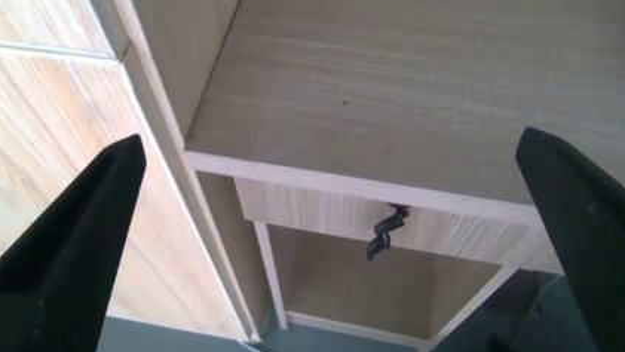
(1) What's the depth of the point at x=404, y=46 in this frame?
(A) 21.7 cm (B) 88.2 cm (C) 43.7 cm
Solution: C
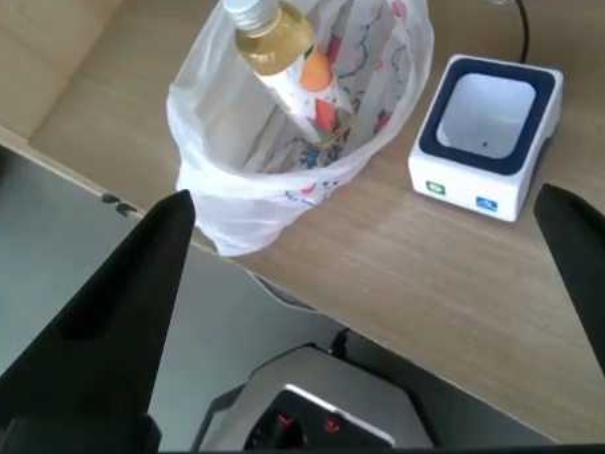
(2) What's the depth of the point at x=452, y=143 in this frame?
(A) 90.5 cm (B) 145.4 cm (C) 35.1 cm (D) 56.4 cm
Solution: C
